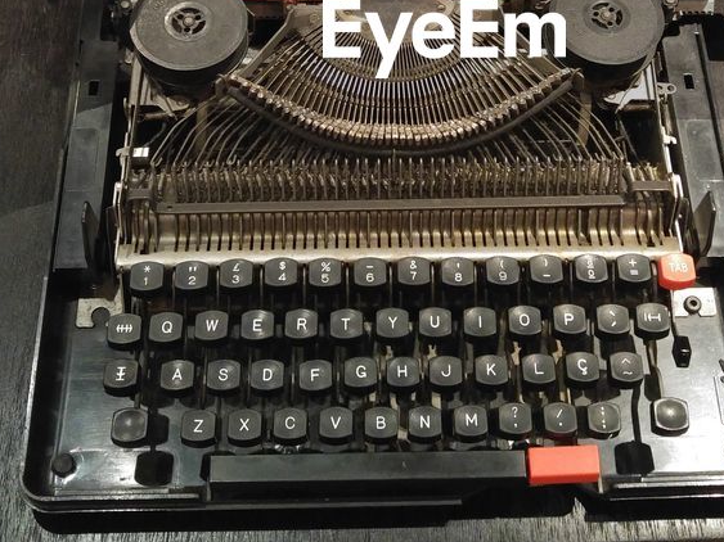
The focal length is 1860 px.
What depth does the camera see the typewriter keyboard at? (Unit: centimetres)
78.1 centimeters

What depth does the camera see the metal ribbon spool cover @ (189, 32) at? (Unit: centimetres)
81.1 centimeters

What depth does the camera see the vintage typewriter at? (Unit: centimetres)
82.0 centimeters

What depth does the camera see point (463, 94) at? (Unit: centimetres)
83.6 centimeters

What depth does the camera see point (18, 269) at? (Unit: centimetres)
85.1 centimeters

